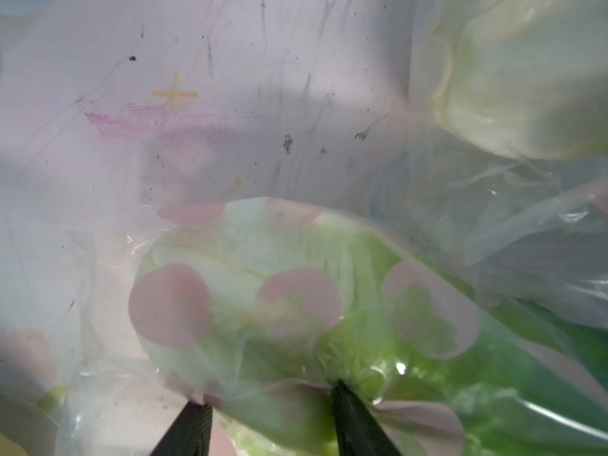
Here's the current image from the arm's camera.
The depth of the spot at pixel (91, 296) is 13.3 centimetres.
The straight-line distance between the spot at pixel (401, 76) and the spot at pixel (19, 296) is 24.5 centimetres.
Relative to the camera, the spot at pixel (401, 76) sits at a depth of 14.9 centimetres.
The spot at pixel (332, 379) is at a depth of 9.3 centimetres.
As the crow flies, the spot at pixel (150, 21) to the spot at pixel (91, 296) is 14.4 centimetres.
